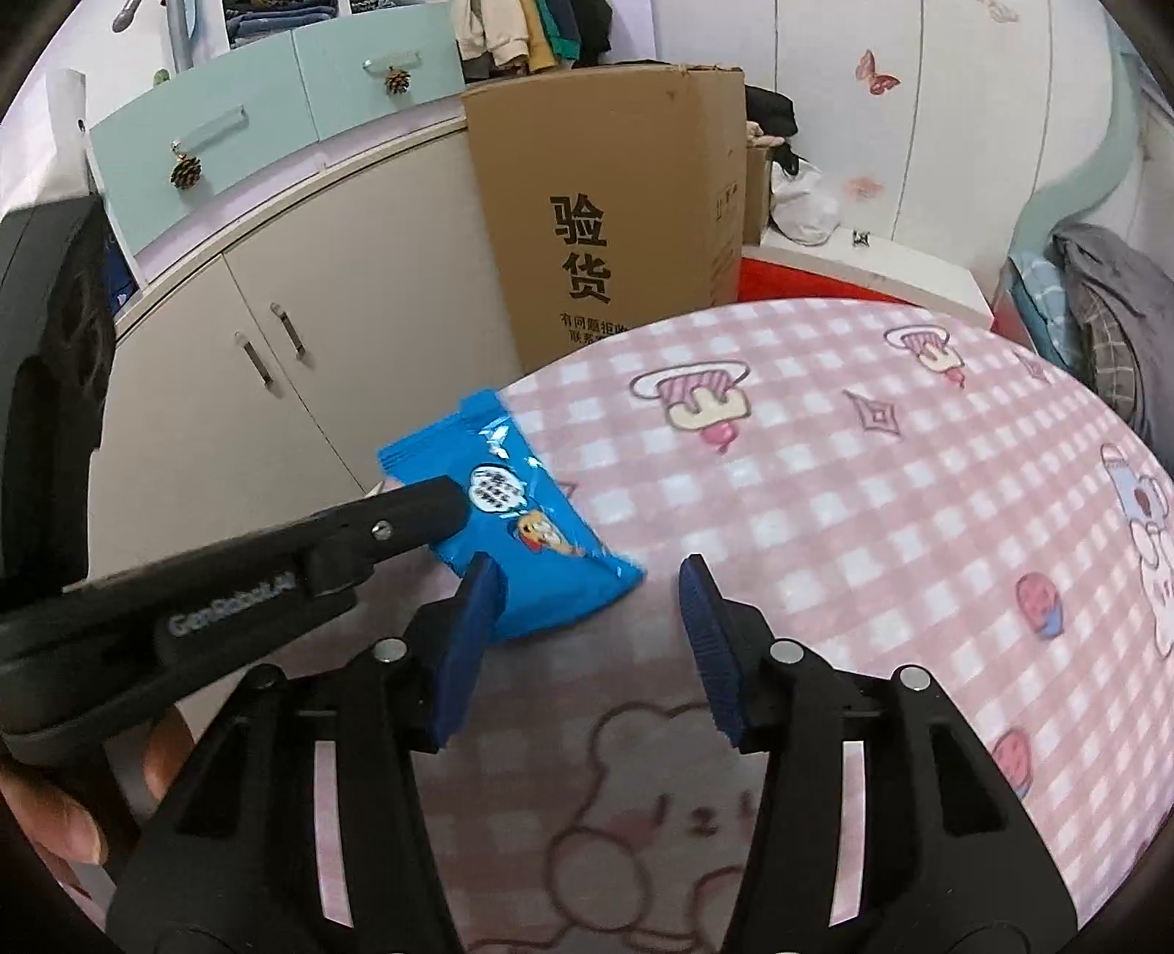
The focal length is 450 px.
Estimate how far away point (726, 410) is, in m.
0.174
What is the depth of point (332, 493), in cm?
72.4
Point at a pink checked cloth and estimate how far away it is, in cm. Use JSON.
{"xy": [886, 478], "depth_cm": 14.3}
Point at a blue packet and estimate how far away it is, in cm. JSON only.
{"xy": [560, 574], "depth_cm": 12.5}
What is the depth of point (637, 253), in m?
0.718
